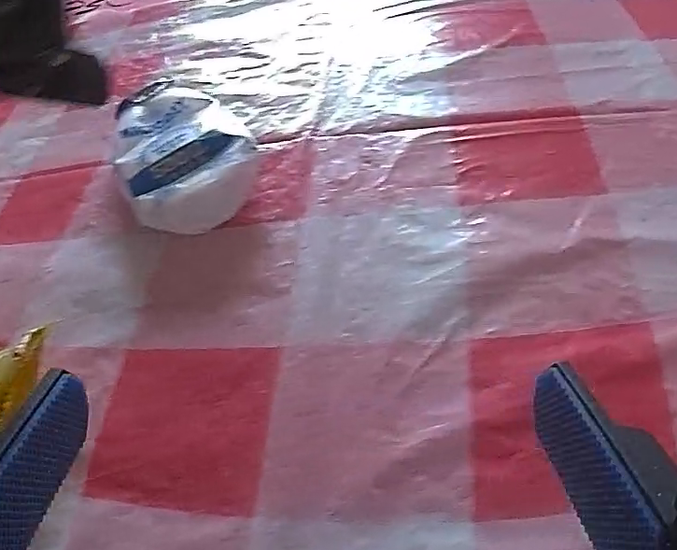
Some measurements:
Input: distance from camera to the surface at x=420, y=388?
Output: Approx. 6.4 inches.
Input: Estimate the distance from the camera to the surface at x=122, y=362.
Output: Approx. 7.4 inches.
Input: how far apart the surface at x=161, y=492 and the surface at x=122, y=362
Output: Approx. 2.1 inches.
